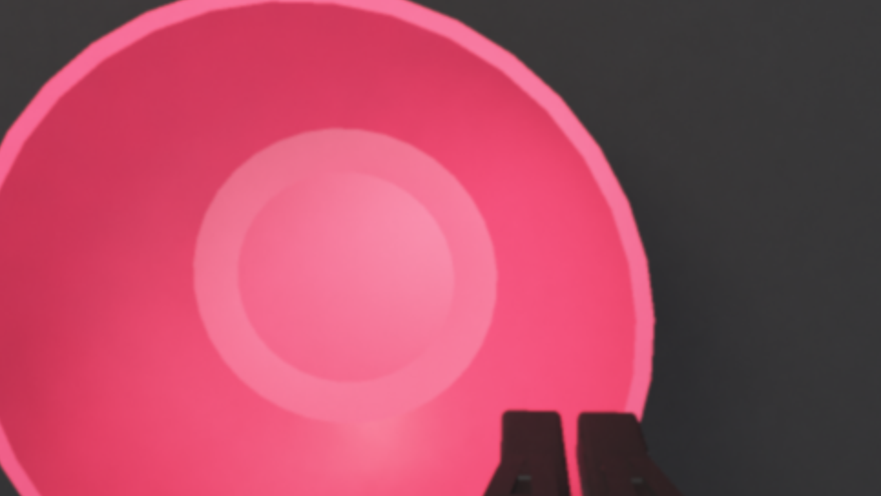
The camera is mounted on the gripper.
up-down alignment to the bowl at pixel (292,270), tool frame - 1.1 centimetres up.
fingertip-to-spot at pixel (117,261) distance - 10.3 centimetres.
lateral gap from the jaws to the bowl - 5.6 centimetres left.
